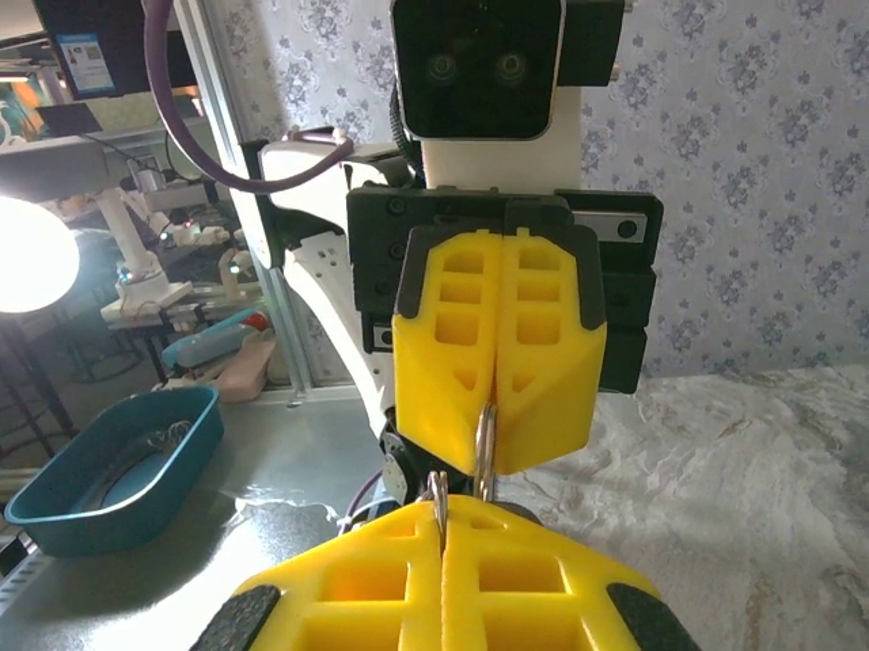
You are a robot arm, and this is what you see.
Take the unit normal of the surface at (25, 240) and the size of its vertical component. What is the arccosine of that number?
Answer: 64 degrees
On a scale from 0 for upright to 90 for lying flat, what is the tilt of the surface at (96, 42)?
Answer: 5 degrees
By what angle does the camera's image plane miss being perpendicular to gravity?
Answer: 65 degrees
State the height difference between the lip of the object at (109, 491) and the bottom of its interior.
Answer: 6.4 cm
